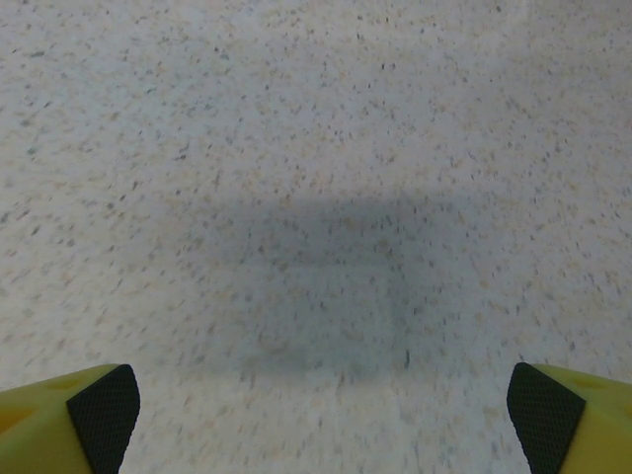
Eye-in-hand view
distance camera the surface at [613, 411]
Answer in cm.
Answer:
Roughly 6.6 cm.
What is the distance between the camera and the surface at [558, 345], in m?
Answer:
Roughly 0.193 m.
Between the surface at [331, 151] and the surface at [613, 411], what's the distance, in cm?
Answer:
Roughly 17.2 cm.
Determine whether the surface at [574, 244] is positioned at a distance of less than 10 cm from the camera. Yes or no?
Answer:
No.
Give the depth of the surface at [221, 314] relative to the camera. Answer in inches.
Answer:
Roughly 7.1 in.
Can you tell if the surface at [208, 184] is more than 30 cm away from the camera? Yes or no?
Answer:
No.
